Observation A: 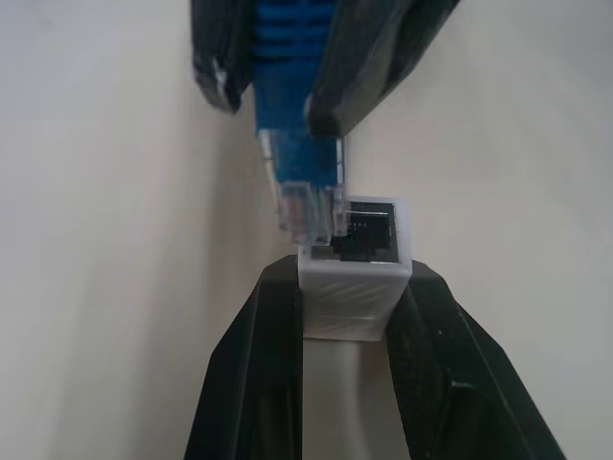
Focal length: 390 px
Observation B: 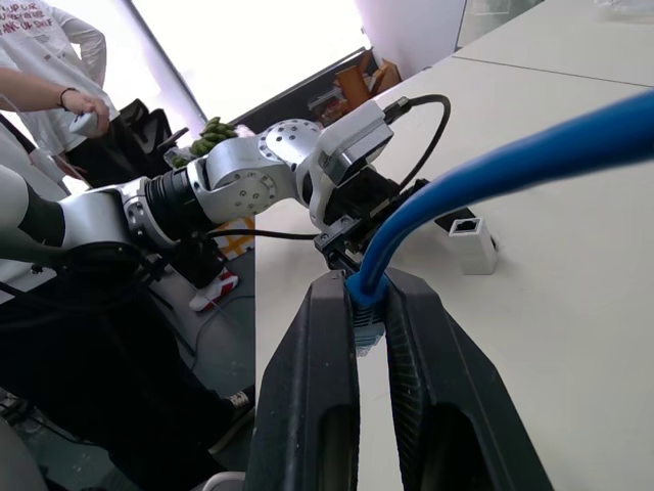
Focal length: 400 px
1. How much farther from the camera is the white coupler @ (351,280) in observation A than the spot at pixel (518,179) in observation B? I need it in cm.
2.2 centimetres.
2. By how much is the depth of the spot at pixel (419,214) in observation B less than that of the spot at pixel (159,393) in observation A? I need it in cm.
2.9 centimetres.
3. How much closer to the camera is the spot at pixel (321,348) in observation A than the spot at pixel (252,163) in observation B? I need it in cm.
24.9 centimetres.
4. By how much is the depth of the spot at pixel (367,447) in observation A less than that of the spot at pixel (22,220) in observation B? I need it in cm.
20.8 centimetres.
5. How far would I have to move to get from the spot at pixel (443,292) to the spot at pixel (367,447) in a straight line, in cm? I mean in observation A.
4.0 centimetres.
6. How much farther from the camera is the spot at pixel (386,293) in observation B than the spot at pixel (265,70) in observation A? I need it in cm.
2.5 centimetres.
